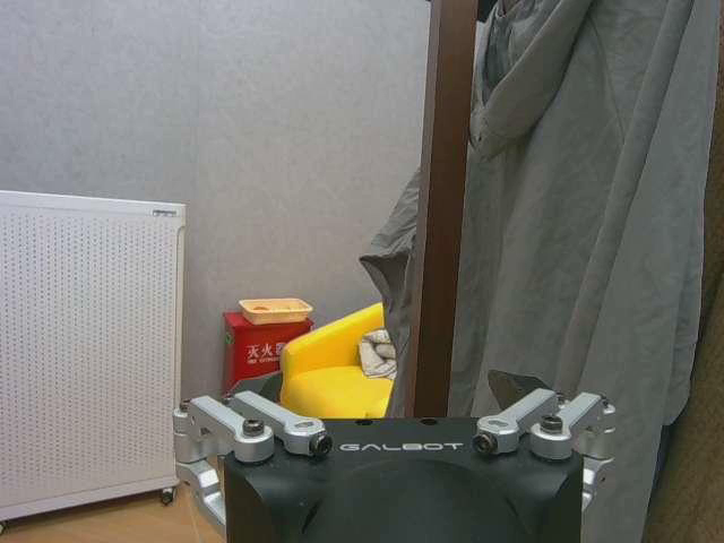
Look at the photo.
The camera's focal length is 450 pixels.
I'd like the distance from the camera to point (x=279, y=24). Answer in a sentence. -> The depth of point (x=279, y=24) is 2.0m.
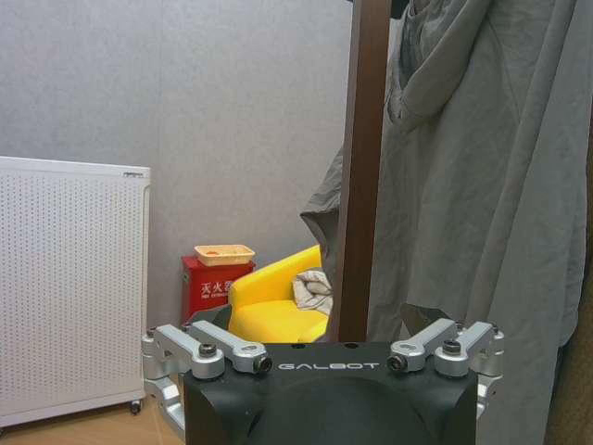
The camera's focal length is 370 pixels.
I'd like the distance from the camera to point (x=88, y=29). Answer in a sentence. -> The depth of point (x=88, y=29) is 1.6m.
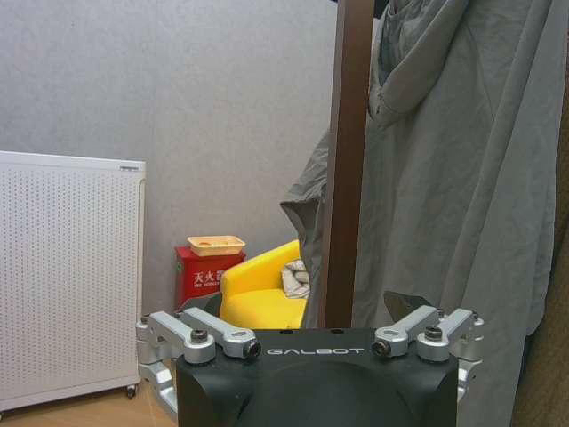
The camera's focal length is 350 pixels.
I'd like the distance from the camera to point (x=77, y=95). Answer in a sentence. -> The depth of point (x=77, y=95) is 1.7m.
